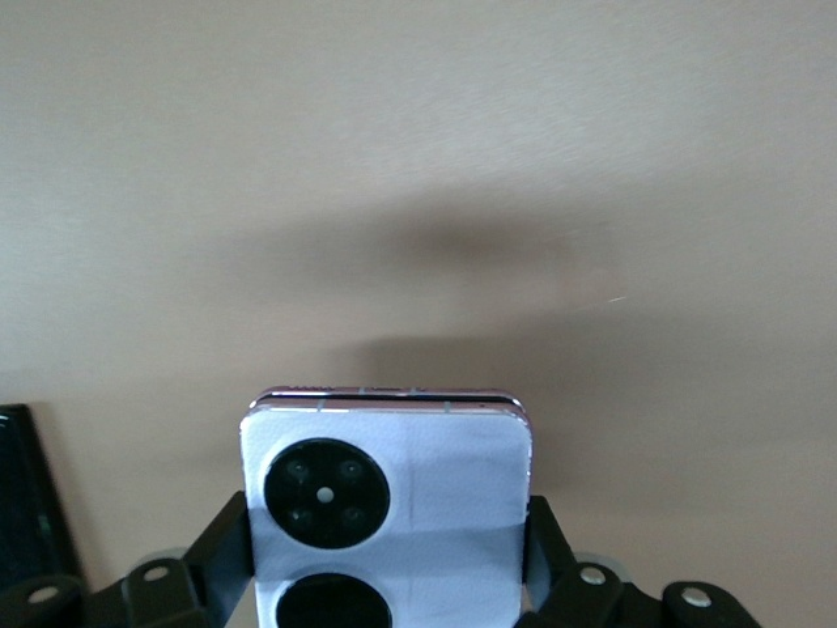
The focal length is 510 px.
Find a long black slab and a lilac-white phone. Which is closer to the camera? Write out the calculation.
Long black slab: pixel (20, 496), depth ~ 23.4 cm
Lilac-white phone: pixel (385, 496), depth ~ 12.8 cm
Depths: 12.8 < 23.4
Closer to the camera: lilac-white phone
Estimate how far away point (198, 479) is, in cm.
23.4
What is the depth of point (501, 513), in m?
0.130
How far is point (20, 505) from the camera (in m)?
0.235
